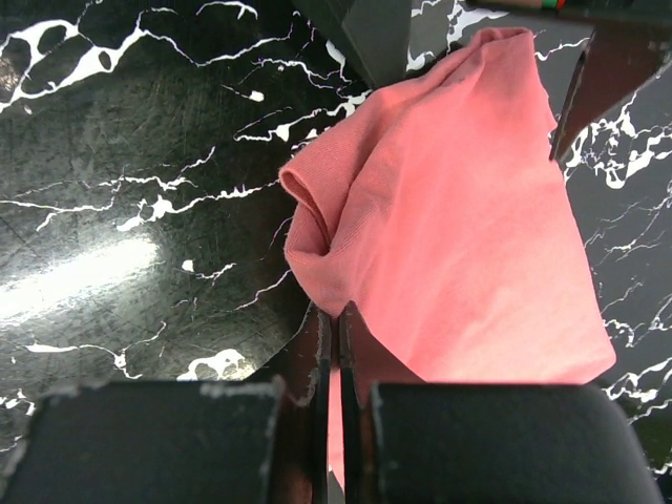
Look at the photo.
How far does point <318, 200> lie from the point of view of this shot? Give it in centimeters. 15.0 cm.
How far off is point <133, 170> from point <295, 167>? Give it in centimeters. 8.7 cm.
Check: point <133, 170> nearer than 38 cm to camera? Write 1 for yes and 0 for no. 1
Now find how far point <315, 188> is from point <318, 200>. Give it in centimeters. 0.4 cm.
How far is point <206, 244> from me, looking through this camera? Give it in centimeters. 20.6 cm.
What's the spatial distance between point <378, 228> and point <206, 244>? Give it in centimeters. 9.4 cm.
